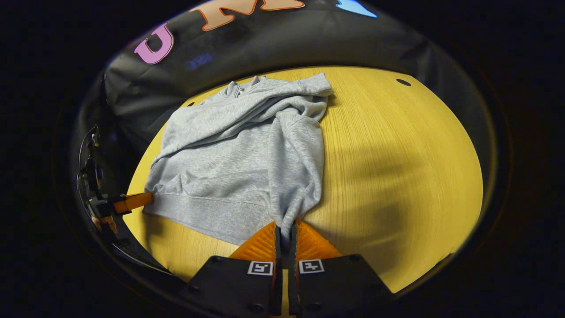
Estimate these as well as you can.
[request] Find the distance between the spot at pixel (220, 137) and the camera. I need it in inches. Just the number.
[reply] 9.1
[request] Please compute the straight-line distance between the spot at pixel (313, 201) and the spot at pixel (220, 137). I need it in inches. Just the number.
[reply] 7.7
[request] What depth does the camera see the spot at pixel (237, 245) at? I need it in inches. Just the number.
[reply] 5.3
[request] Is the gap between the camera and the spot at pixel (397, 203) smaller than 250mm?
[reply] Yes.
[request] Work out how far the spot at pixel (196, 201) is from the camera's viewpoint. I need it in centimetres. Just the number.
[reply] 17.5
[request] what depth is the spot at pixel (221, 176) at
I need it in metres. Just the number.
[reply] 0.185
